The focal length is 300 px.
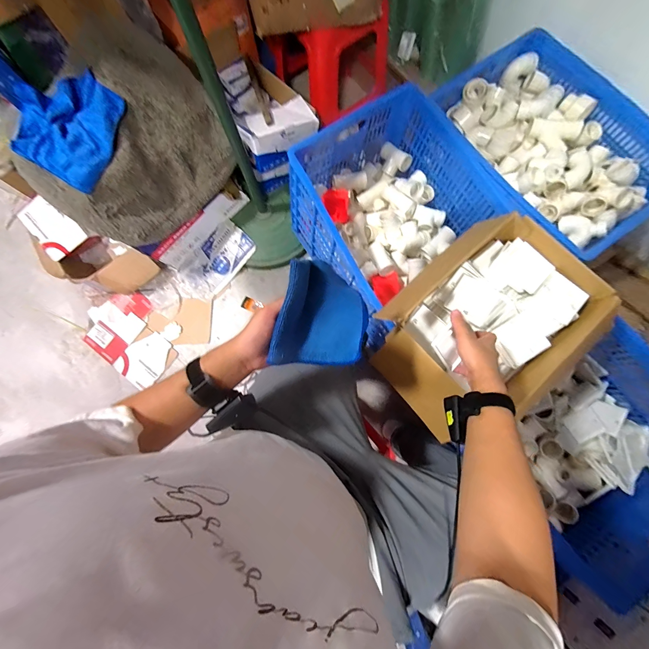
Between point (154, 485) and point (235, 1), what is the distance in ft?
4.46

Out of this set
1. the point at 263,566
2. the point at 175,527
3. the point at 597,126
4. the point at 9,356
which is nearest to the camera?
the point at 175,527

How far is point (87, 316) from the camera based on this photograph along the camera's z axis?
1.19 metres

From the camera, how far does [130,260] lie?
3.605 ft

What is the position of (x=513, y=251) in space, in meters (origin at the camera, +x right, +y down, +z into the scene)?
(0.408, -0.158, 0.647)

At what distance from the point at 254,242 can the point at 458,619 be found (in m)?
1.18

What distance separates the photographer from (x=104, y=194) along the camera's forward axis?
824mm

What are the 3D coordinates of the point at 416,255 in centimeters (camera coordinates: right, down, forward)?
(31.3, -23.4, 101.7)

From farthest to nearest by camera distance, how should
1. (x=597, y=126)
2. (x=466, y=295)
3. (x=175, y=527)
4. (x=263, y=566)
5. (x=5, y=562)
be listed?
(x=597, y=126) → (x=466, y=295) → (x=263, y=566) → (x=175, y=527) → (x=5, y=562)

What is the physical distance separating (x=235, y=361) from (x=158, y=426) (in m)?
0.12

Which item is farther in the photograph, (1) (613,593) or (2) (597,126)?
(2) (597,126)

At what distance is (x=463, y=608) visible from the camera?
253 millimetres

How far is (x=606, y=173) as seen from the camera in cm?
88.7

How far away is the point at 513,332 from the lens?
0.63 m

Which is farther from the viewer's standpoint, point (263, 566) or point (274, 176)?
point (274, 176)

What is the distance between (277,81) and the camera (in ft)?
3.58

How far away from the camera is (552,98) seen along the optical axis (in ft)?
3.01

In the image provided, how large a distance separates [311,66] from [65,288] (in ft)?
4.04

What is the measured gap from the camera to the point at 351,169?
41.66 inches

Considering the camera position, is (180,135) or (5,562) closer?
(5,562)

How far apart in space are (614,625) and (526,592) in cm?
72.4

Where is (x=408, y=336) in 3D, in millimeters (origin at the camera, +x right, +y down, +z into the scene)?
(160, 24, 572)

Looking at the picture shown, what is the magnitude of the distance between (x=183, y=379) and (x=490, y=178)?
0.94m
